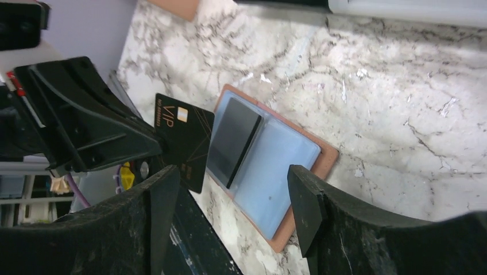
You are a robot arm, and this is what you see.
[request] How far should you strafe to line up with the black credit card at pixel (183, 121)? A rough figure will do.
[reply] 4 cm to the left or so.
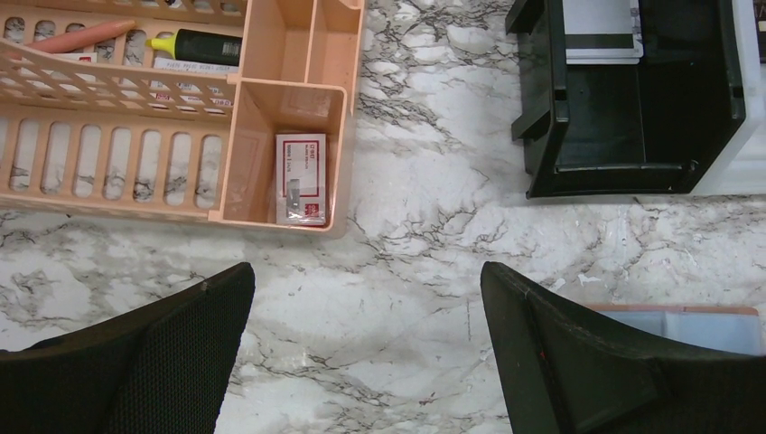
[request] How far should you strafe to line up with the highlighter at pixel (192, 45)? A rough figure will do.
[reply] 14 cm to the left or so.
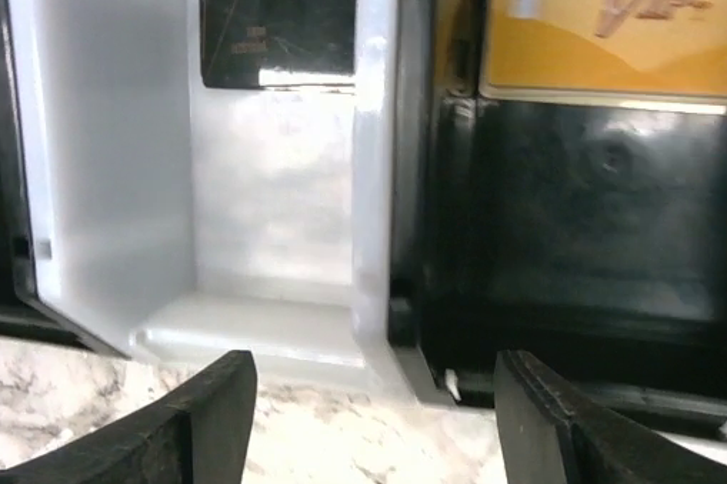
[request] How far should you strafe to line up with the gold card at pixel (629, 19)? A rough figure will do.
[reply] 8 cm to the right or so.
